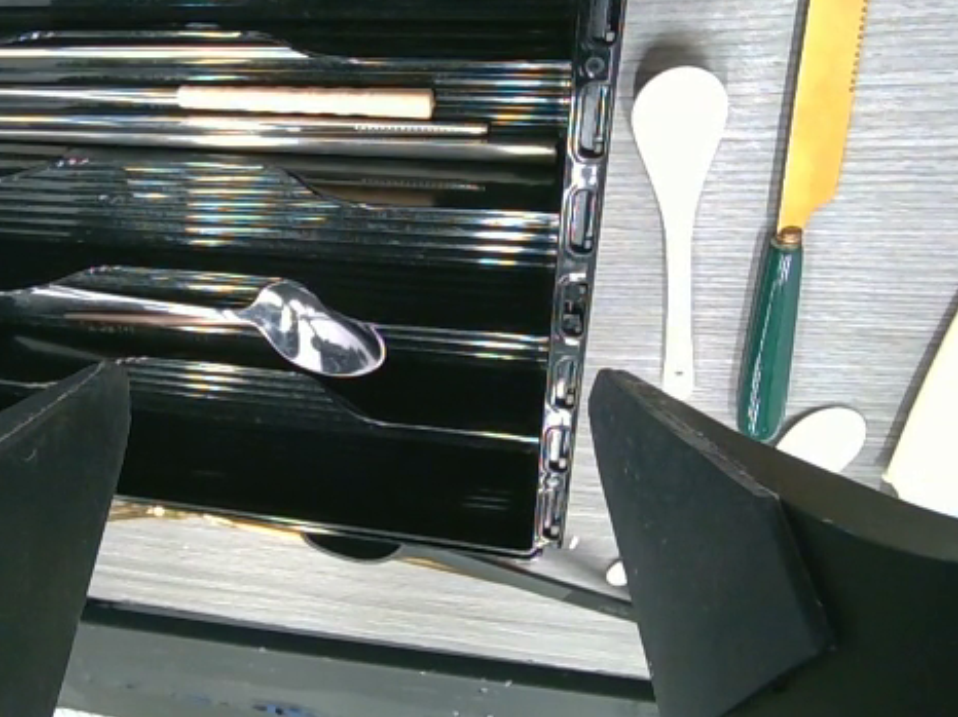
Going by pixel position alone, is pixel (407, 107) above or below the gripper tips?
Above

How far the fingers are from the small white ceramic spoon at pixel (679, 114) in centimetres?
Roughly 13.0 cm

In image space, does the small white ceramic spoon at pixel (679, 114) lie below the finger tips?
No

